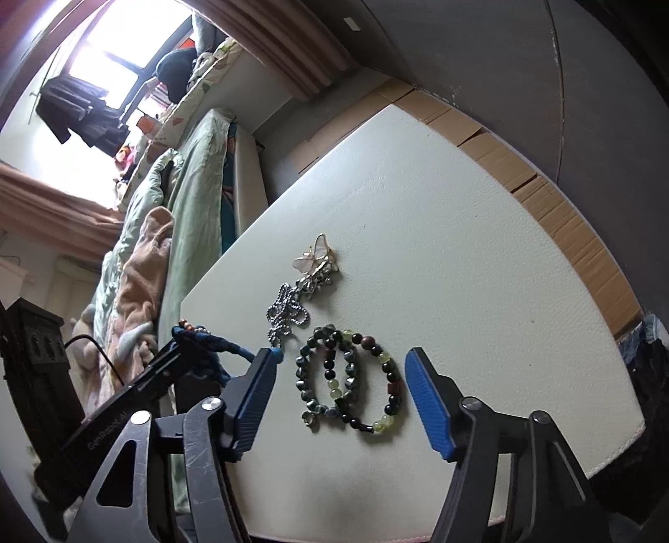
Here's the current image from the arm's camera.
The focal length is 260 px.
Distance, point 306,303 to point 302,200? (Unit: cm) -> 11.9
Point 536,319 is it farther from camera than point 132,188? (Y/N) -> N.
Between point 536,319 and point 132,188, how far is it? (Unit: cm) -> 220.8
camera to point 132,206 distance pls
(Unit: cm) -> 78.0
Along the viewing direction, how far away is point 302,200? (Unit: cm) -> 26.8
Can you tell how far point 454,358 is from the camera? (Unit: cm) -> 13.7
Given 7 cm, is point 398,402 nearer the camera than that? (Y/N) -> N.
